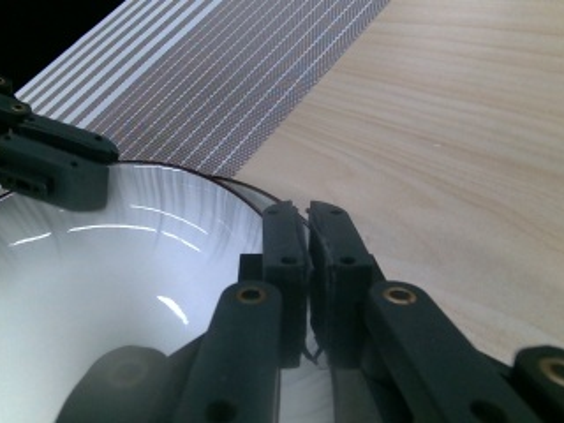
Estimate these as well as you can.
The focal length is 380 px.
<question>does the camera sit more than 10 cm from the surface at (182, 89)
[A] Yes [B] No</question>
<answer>A</answer>
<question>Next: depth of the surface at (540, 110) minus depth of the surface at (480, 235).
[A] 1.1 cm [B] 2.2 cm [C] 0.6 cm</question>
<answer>B</answer>
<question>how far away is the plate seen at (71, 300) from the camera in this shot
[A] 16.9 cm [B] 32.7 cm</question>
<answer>A</answer>
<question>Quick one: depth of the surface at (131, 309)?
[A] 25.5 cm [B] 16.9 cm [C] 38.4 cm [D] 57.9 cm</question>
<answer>B</answer>
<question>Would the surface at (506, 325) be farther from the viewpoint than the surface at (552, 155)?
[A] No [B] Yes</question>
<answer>A</answer>
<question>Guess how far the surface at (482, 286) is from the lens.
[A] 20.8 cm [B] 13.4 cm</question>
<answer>B</answer>
